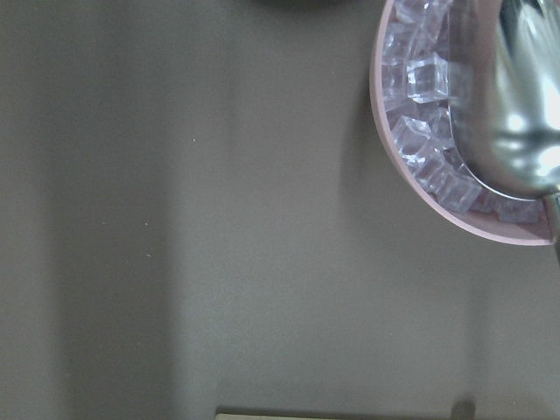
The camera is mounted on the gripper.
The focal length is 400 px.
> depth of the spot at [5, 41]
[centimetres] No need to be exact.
about 29 centimetres
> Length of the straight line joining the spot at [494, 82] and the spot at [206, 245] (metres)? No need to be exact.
about 0.23 metres
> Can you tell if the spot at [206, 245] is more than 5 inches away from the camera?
yep
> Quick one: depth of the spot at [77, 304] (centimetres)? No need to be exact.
about 32 centimetres
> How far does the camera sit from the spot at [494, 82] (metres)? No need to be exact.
about 0.24 metres
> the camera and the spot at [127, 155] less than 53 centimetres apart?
yep
